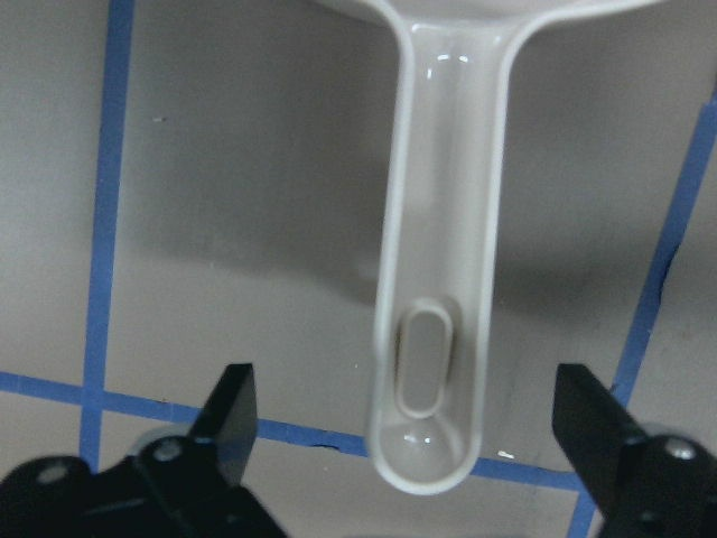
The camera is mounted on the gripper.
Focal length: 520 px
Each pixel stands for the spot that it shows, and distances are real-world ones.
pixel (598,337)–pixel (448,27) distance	14.3 centimeters
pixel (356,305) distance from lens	22.1 centimeters
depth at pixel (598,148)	21.1 centimeters
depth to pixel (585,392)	12.7 centimeters
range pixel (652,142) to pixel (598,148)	2.2 centimeters
